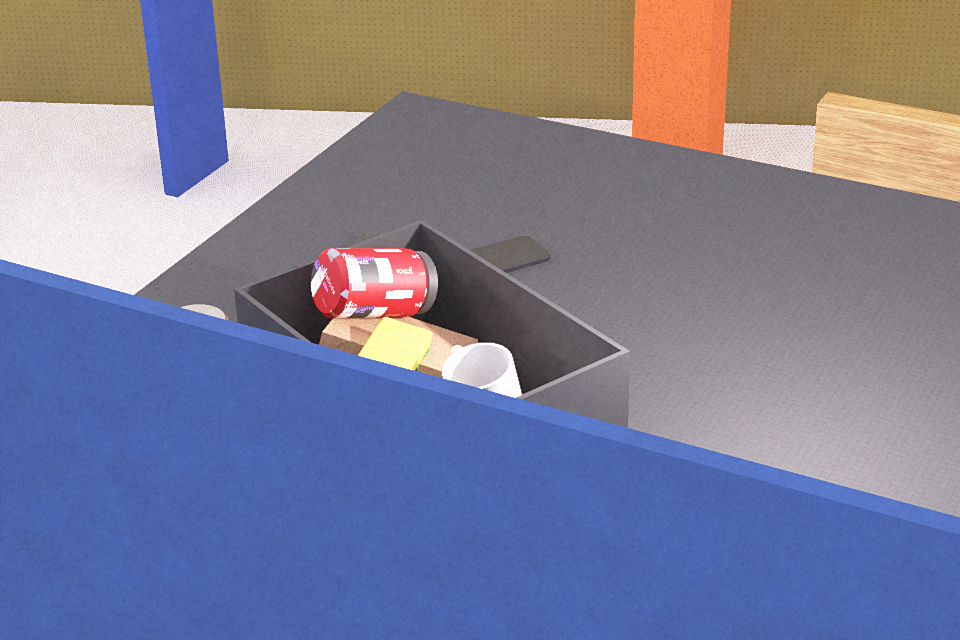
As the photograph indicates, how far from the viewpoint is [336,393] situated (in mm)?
1526

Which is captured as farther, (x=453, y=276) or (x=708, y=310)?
(x=708, y=310)

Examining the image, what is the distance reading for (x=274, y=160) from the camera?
449.1 centimetres

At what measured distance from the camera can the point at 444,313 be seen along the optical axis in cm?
219.9

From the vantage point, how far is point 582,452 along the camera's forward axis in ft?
4.69

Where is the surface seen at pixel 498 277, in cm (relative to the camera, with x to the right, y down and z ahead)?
(2.1, -4.8, 207.1)

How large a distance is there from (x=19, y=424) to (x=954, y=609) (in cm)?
90.2

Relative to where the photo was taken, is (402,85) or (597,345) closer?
(597,345)

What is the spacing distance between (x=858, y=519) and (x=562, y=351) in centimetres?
71.4

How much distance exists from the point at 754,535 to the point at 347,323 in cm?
77.0

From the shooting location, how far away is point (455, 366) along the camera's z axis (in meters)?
1.94

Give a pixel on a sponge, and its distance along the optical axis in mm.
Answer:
(398,344), 1989 mm

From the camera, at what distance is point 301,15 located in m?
4.60

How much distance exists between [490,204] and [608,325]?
0.36 m

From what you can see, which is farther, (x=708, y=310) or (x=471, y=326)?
(x=708, y=310)

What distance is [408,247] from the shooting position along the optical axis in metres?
2.18

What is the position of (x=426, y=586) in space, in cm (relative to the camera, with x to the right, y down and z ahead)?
(-4.7, 23.3, 158.8)

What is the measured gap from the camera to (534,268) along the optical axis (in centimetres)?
241.7
